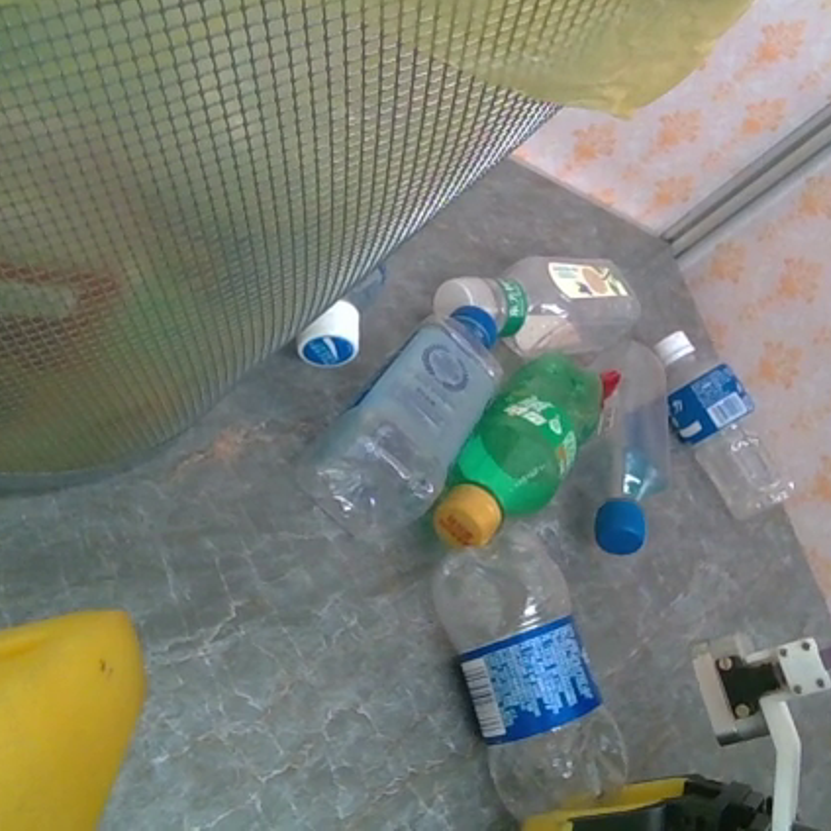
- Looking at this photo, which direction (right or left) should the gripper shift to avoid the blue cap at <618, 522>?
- left
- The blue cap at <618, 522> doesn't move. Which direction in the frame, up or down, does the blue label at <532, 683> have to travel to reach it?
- up
